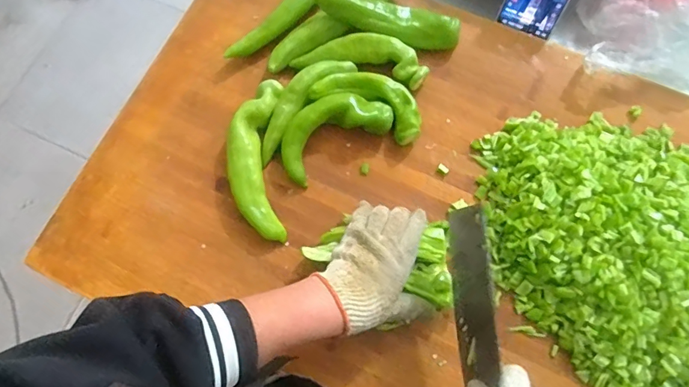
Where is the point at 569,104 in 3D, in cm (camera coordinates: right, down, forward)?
(29.1, -11.4, 60.1)

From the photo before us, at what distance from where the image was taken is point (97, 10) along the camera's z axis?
1641mm

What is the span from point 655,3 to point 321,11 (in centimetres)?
42.6

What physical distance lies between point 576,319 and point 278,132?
402 mm

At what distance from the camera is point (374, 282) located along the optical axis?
45.1 cm

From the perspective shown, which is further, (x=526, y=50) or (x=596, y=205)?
(x=526, y=50)

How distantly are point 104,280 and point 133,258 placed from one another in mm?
43

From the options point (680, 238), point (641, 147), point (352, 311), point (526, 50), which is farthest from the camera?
point (526, 50)

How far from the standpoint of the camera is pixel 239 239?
563 mm

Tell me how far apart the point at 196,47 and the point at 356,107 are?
9.83 inches

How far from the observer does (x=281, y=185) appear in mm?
581

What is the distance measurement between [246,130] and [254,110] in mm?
28

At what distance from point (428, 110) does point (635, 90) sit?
0.268 metres

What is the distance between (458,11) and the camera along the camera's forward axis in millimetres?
641

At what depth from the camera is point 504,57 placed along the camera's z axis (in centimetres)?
62.1

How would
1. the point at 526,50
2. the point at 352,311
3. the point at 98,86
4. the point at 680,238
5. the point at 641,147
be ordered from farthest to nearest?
the point at 98,86, the point at 526,50, the point at 641,147, the point at 680,238, the point at 352,311

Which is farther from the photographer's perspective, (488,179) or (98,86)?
(98,86)

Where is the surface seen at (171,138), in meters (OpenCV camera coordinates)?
(-0.227, -0.072, 0.609)

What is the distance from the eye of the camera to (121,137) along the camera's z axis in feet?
1.986

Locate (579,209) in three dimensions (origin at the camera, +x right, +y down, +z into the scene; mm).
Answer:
(257, 17, 508)

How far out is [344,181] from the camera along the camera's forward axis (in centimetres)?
58.0

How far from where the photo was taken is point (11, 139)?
5.033 feet

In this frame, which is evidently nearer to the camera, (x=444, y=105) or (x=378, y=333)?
(x=378, y=333)
